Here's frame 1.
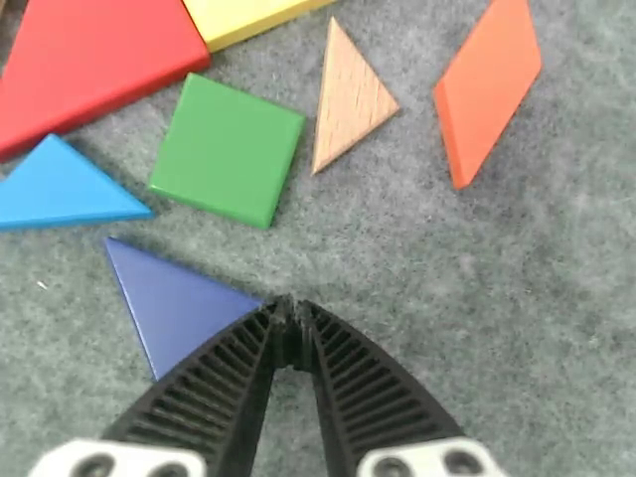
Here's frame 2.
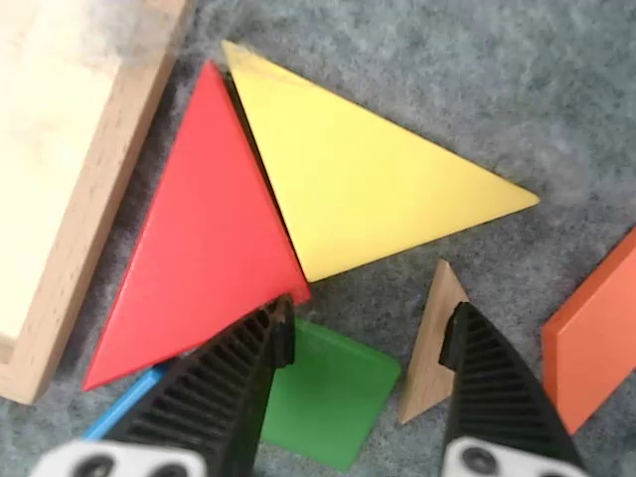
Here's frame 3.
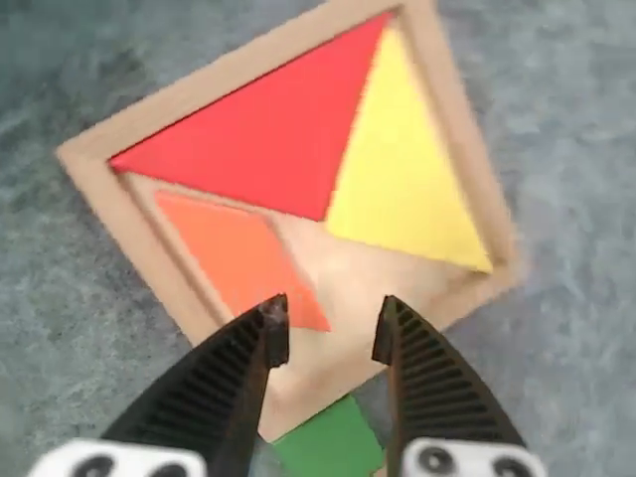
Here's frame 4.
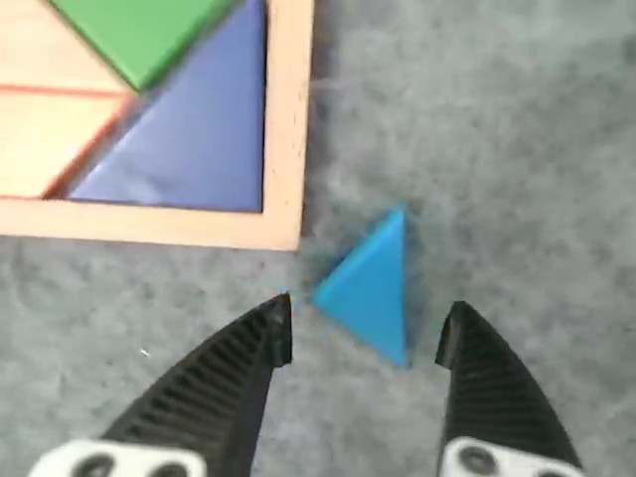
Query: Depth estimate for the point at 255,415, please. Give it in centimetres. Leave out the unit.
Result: 10.1
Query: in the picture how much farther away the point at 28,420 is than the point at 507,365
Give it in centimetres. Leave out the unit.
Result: 4.9
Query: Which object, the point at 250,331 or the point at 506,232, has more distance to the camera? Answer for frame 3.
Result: point at 506,232
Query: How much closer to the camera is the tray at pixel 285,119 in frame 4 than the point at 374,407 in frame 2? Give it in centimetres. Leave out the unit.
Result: 2.3
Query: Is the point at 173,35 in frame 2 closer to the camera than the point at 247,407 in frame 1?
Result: no
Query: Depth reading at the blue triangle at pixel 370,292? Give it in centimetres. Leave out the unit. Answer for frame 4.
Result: 12.2
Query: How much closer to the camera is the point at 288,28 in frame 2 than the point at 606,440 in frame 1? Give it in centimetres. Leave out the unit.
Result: 2.1
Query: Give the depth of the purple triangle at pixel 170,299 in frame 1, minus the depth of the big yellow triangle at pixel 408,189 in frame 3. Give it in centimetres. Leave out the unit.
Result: -3.8
